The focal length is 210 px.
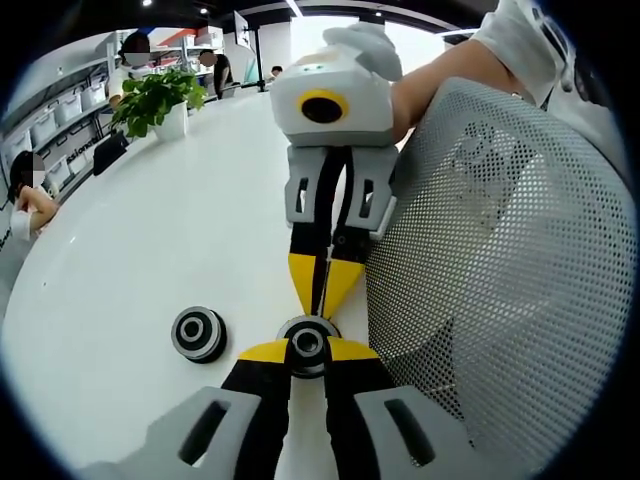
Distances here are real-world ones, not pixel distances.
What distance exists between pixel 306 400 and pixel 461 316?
116 millimetres

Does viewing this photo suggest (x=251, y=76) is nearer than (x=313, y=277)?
No

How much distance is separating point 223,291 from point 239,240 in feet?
0.203

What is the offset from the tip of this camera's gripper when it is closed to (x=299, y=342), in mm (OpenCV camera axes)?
(-15, 5, 10)

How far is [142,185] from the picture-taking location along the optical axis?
13.22 inches

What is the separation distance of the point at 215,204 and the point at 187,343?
0.193 metres

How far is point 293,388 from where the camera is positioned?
0.117 metres

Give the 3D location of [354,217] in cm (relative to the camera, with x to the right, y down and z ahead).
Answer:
(2.5, -1.7, 13.7)

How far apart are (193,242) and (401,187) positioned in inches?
9.20

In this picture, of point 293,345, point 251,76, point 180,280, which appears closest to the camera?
point 293,345

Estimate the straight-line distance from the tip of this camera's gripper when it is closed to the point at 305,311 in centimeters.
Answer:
3.3

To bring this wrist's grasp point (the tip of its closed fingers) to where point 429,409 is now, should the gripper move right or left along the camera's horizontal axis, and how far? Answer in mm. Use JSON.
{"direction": "right", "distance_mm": 32}

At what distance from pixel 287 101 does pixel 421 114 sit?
0.154 m

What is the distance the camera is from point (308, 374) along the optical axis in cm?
11.4

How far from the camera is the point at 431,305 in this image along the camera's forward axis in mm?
135

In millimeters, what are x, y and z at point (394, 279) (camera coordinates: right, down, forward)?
(68, 32, 175)

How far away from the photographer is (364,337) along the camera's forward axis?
14.3 cm

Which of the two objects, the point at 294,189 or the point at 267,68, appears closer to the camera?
the point at 294,189

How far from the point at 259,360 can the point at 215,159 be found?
0.403 meters

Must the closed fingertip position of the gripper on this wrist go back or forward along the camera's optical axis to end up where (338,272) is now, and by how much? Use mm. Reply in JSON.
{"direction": "forward", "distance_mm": 27}

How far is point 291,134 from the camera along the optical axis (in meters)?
0.124

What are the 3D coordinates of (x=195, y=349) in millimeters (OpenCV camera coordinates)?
(-84, 73, 116)

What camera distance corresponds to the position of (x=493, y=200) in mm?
106

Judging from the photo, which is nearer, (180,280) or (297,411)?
(297,411)

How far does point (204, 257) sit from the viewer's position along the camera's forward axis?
0.196 meters

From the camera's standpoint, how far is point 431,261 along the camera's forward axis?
0.488 ft

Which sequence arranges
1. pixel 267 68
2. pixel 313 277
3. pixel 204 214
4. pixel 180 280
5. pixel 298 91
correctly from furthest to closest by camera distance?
pixel 267 68 > pixel 204 214 > pixel 180 280 > pixel 313 277 > pixel 298 91
